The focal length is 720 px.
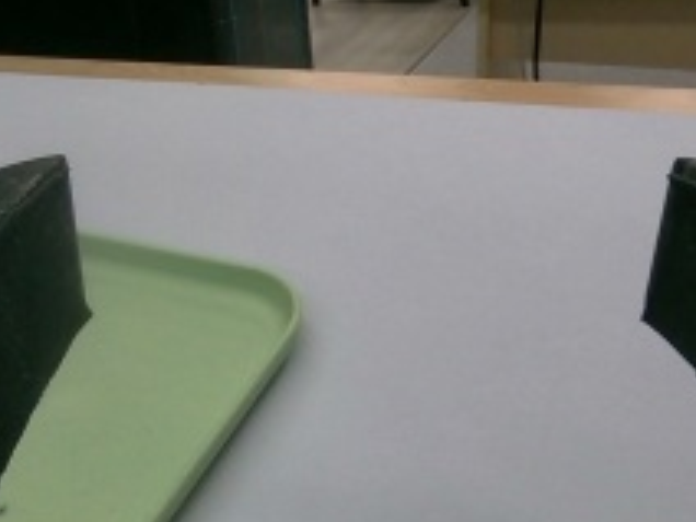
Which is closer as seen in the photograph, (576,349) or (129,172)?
(576,349)

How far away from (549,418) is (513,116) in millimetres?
258

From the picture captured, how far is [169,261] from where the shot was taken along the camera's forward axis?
303 millimetres

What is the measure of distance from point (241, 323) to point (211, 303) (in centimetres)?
1.9

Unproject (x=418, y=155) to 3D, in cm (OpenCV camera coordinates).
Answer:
(4.0, -6.0, 40.4)

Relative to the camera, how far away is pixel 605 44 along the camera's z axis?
5.046 ft

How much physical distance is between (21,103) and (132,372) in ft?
1.168

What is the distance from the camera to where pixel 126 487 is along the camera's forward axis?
216 mm

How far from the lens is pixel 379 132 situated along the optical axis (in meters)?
0.437

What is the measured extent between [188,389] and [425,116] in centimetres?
26.9

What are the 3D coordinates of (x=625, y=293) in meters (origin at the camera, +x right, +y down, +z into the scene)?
(0.107, 0.012, 0.281)

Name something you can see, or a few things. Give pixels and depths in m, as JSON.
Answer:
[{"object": "tabletop", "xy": [454, 254], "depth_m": 0.314}]

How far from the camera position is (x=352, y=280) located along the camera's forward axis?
304 mm

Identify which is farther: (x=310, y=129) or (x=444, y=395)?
(x=310, y=129)

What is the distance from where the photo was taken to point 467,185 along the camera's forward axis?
36.8 centimetres

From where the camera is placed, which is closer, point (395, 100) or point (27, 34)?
point (395, 100)

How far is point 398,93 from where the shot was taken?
549 millimetres

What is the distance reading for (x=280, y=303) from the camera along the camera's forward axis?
277mm
